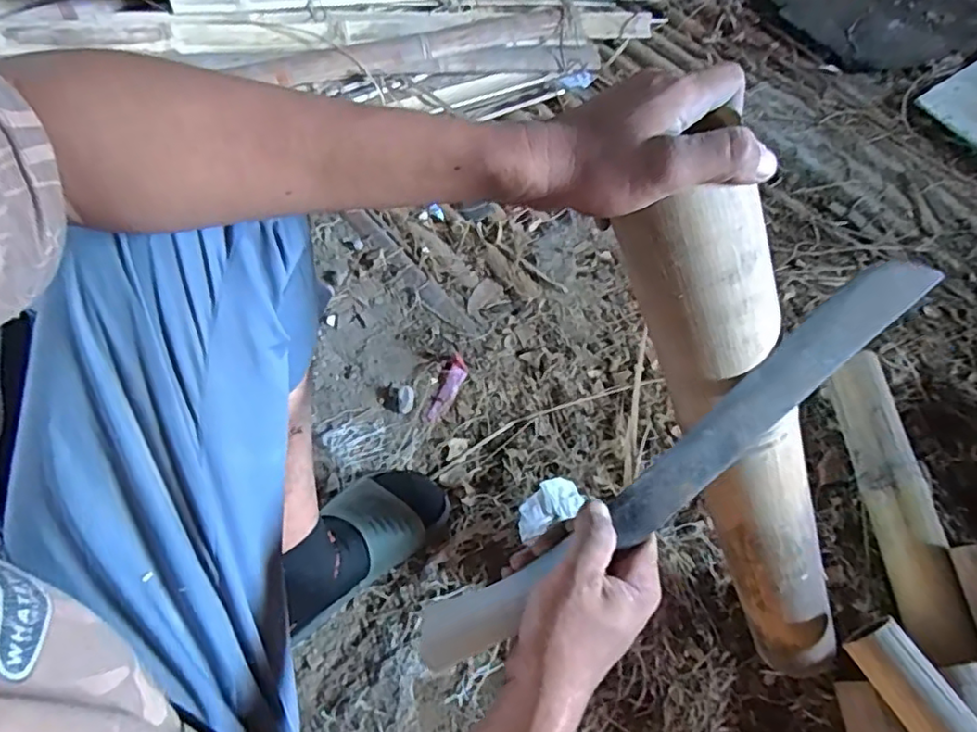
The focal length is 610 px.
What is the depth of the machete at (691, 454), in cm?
39.4
